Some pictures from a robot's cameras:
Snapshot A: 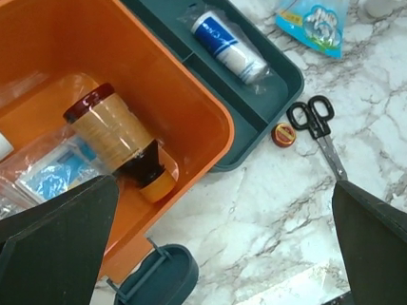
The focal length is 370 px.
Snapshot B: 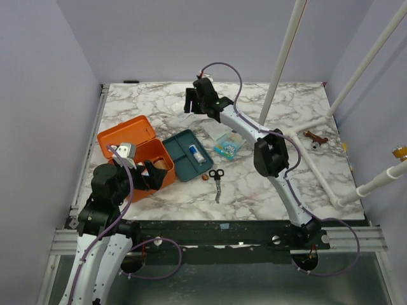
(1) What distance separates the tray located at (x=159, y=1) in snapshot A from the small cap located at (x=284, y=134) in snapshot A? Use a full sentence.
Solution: The real-world distance between the tray located at (x=159, y=1) in snapshot A and the small cap located at (x=284, y=134) in snapshot A is approximately 197 mm.
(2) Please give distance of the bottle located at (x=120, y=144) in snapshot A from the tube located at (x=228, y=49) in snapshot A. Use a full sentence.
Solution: A string stretched from the bottle located at (x=120, y=144) in snapshot A to the tube located at (x=228, y=49) in snapshot A would measure 160 mm.
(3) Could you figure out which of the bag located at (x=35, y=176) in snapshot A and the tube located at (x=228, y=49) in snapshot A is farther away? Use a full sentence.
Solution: For the bag located at (x=35, y=176) in snapshot A versus the tube located at (x=228, y=49) in snapshot A, the deeper object is the tube.
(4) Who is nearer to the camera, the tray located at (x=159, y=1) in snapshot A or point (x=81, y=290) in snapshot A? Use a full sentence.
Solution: Of the tray located at (x=159, y=1) in snapshot A and point (x=81, y=290) in snapshot A, the shallower in depth is point (x=81, y=290) in snapshot A.
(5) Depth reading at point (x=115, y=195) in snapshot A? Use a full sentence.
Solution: From the lens, point (x=115, y=195) in snapshot A is about 155 mm away.
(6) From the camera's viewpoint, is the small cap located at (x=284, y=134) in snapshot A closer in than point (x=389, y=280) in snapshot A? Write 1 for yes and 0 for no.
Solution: 0
